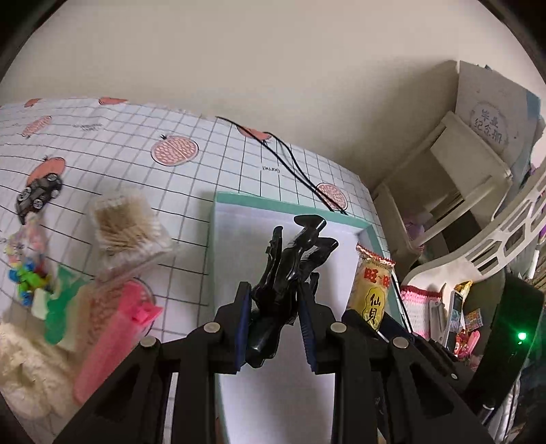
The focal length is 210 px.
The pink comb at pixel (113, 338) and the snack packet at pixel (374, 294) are 226 millimetres apart.
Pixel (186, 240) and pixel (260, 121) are 271 millimetres apart.
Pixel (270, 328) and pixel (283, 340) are 108 millimetres apart.
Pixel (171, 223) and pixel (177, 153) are 125 millimetres apart.
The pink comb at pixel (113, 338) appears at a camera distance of 115 millimetres.
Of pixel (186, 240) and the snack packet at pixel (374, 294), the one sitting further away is pixel (186, 240).
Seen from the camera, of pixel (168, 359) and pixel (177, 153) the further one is pixel (177, 153).
